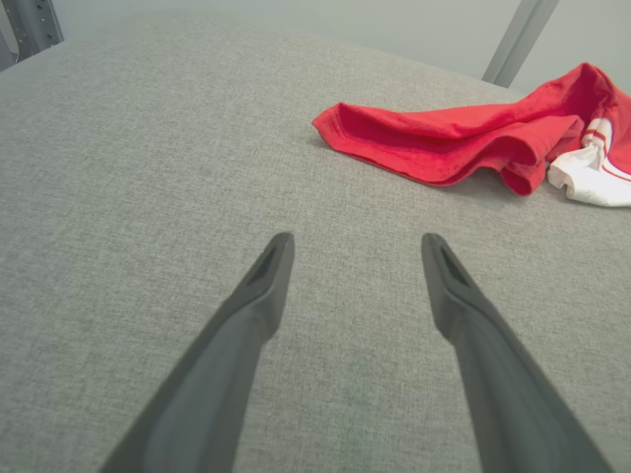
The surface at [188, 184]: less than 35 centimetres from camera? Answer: yes
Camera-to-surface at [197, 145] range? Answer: 21.0 centimetres
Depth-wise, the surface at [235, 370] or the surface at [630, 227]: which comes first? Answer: the surface at [235, 370]
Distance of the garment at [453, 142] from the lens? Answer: 21.8 centimetres
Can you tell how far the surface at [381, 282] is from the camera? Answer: 16.9 centimetres
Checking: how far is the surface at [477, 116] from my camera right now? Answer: 22.1 centimetres
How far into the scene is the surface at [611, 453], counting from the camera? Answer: 13.7 centimetres
